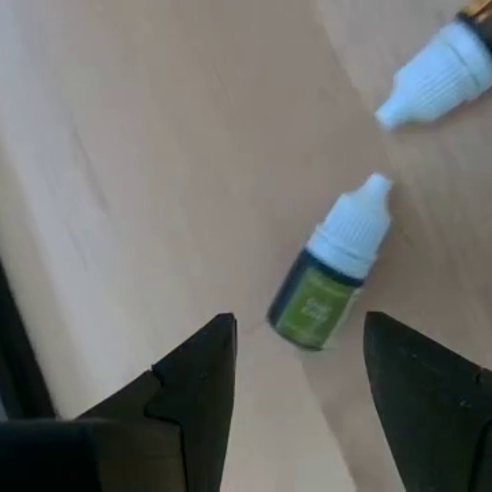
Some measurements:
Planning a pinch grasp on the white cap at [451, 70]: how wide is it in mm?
14 mm.
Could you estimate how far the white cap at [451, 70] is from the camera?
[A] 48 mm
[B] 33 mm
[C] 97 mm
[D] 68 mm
[C] 97 mm
